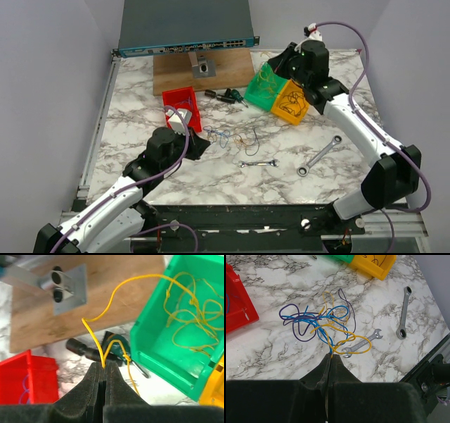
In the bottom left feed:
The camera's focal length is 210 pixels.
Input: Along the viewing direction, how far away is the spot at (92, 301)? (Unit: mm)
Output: 444 millimetres, roughly.
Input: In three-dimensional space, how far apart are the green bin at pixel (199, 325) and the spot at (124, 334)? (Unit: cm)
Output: roughly 13.6 centimetres
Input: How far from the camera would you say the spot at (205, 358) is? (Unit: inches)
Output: Around 12.4 inches.
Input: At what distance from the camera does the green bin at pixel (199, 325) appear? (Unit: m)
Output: About 0.327 metres.
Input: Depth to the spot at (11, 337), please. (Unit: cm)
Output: It's roughly 57.3 centimetres from the lens.
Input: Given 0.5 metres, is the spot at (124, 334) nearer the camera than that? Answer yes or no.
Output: yes
